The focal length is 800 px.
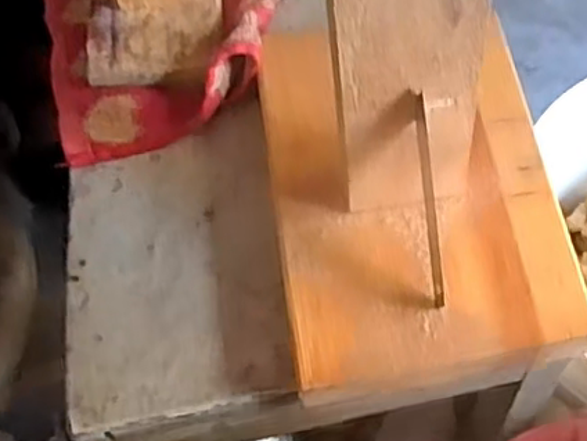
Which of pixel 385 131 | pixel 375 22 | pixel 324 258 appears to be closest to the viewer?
pixel 375 22

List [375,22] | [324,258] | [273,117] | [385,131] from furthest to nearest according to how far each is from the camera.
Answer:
[273,117] > [324,258] > [385,131] > [375,22]

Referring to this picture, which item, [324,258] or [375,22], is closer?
[375,22]

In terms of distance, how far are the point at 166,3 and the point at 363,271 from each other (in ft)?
0.686

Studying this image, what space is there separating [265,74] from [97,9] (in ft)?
0.386

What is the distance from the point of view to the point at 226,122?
1.551 feet

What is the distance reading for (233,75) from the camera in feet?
1.522

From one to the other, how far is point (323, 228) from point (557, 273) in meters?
0.116

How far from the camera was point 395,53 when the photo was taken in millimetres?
306

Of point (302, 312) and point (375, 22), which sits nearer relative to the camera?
point (375, 22)

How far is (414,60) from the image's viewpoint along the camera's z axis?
31.1 cm

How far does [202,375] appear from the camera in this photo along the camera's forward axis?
0.393 m

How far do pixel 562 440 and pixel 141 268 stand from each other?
229 mm

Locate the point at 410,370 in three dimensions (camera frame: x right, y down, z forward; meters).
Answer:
(0.052, 0.067, 0.355)

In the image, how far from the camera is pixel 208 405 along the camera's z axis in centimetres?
38.4

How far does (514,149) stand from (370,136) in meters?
0.103

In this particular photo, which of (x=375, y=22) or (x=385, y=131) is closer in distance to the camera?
(x=375, y=22)

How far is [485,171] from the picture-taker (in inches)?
15.88

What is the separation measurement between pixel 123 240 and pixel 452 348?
18.3 centimetres

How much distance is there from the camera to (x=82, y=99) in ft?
1.596

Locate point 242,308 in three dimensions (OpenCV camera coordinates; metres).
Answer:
(-0.024, 0.044, 0.408)

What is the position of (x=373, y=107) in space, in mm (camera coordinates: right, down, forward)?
(33, -46, 331)

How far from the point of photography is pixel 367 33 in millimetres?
296
